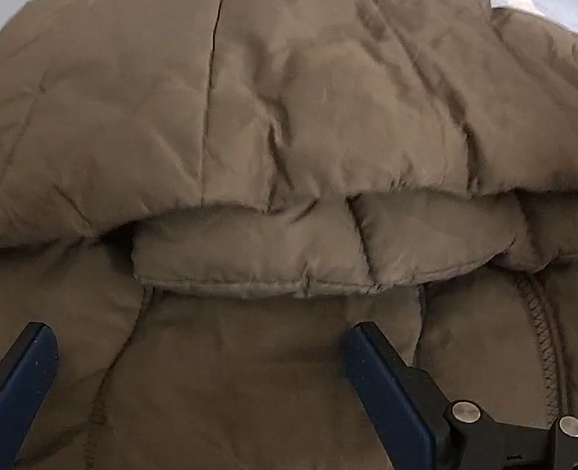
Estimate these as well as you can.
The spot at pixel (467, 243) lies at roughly 5.2 inches from the camera.
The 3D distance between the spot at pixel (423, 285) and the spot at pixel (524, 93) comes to 3.2 inches.
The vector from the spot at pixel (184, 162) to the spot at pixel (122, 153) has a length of 0.8 inches.
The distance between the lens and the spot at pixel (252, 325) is 4.8 inches.
